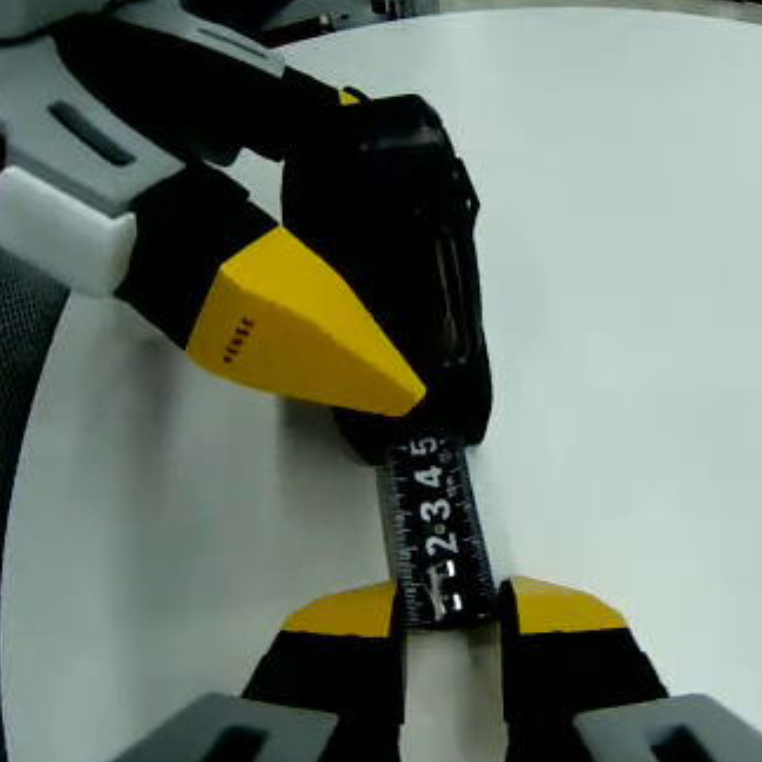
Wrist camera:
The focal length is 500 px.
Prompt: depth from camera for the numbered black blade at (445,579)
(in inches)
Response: 4.3 in

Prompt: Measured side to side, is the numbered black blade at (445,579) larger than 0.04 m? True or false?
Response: false

